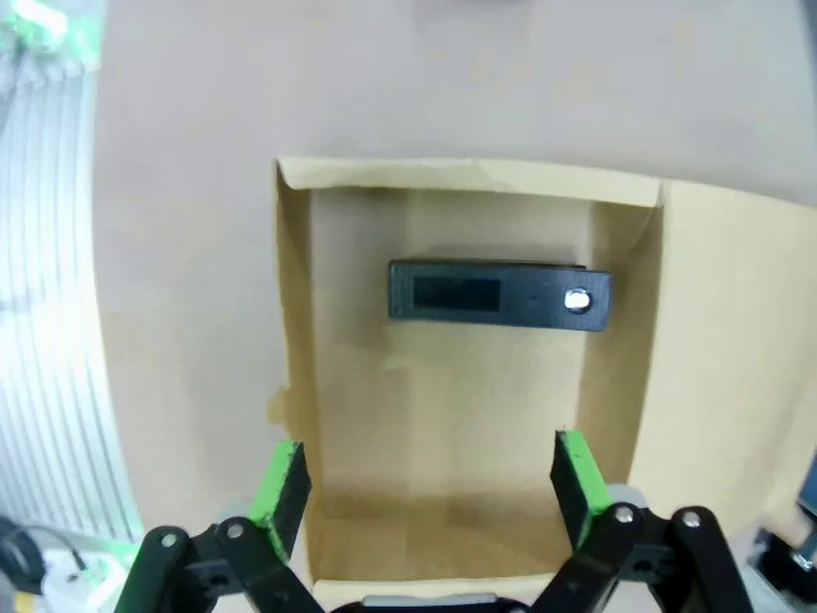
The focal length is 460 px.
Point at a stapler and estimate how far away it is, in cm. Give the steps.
Location: (498, 295)
Edges: (390, 286), (610, 300)
Size in the image = √((610 − 390)² + (300 − 286)²) = 220 px
Actual size ≈ 12.9 cm
Distance = focal length × actual size / size in the image = 460 × 12.9 / 220 = 27.0 cm
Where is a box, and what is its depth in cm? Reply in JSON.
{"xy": [296, 383], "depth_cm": 24.2}
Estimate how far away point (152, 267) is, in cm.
28.1
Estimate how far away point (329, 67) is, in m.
0.259
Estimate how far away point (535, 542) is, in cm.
27.5
